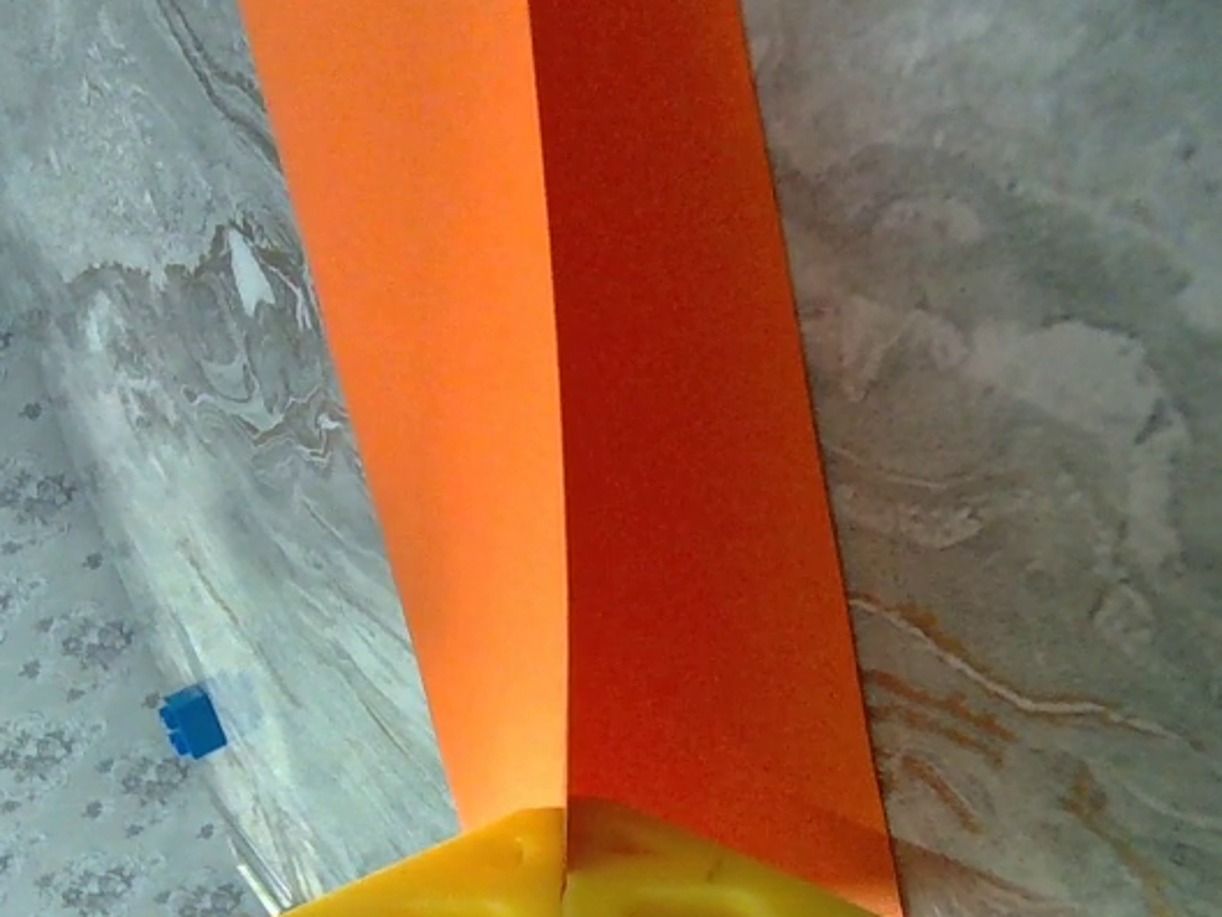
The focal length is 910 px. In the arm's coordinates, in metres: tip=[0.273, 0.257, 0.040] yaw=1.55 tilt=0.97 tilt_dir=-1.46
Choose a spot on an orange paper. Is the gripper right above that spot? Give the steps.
Orange paper: at (517, 133)
Where the gripper would land: (639, 802)
Gap right in the picture ≈ -0.033 m
Gap up in the picture ≈ 0.063 m
Picture right, in the arm's axes = (cos(yaw), sin(yaw)) = (cos(1.55), sin(1.55)) = (0.021, 1.000)
Picture up, in the arm's axes = (-sin(yaw), cos(yaw)) = (-1.000, 0.021)
Move = gap right × picture right + gap up × picture up = -0.033 × (0.021, 1.000) + 0.063 × (-1.000, 0.021) = (-0.064, -0.032) m
Goal = tip + move = (0.273, 0.257) + (-0.064, -0.032) = (0.209, 0.225) m
Distance to move = √((-0.064)² + (-0.032)²) = 0.072 m
Lined up (within 0.02 m)? 0.072 ≥ 0.02, so no
